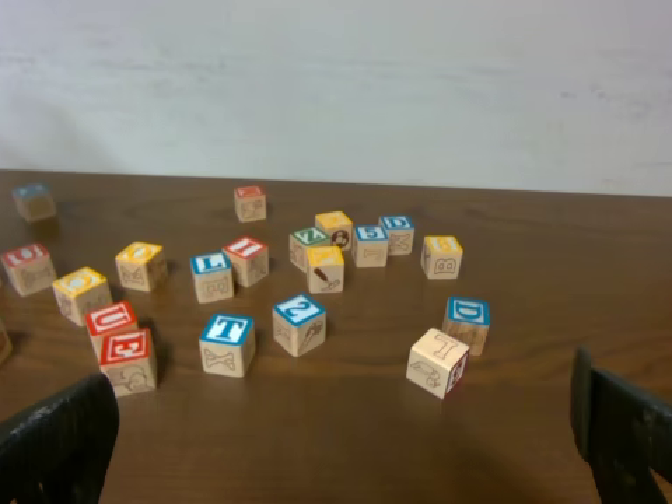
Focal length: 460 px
How far does the camera sit from the spot at pixel (205,149)? [centimeters] Roughly is fine.
Answer: 60
What depth does the camera see the spot at pixel (304,405) at? [centimeters] Roughly is fine.
Answer: 30
What depth does the camera see the plain pale wall at (345,84) at? [centimeters] Roughly is fine.
Answer: 56
which is nearer, the spot at pixel (199,259) or the spot at pixel (20,179)
Answer: spot at pixel (199,259)
what is distance between the spot at pixel (31,83) and the plain pale wall at (345,84)
[centimeters] Roughly is fine.
Answer: 39
Along the viewing direction, how far away is the spot at pixel (37,459)? [centimeters] Roughly is fine.
Answer: 7
